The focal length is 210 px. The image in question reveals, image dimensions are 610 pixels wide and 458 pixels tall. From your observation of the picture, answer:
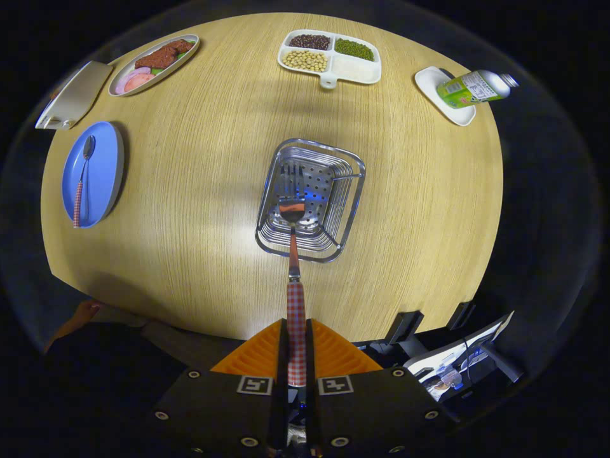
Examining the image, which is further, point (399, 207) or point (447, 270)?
point (447, 270)

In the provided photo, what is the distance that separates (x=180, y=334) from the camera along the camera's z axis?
277 mm

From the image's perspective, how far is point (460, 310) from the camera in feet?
1.09

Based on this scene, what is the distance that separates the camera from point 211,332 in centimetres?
30.0

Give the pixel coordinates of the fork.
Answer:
(295, 280)

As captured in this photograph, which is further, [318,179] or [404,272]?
[404,272]

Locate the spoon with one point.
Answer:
[81, 184]

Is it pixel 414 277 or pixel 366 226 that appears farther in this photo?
pixel 414 277

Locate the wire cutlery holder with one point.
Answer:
(344, 210)

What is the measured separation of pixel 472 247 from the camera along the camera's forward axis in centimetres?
30.1

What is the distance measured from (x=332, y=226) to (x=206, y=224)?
0.546 feet

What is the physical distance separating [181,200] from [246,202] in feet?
0.30

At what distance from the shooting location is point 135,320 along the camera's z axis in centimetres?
25.6

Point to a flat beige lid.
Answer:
[74, 95]

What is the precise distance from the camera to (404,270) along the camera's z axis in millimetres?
293

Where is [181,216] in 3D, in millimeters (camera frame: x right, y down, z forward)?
(-168, -21, 249)

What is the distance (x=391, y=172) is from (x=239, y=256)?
0.799 feet

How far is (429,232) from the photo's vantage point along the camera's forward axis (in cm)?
28.2

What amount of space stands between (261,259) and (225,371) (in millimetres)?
207

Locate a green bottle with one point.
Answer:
(471, 88)

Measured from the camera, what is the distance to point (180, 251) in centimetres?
25.9

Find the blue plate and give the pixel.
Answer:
(102, 172)

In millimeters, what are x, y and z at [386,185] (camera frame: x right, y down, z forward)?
(110, -68, 261)
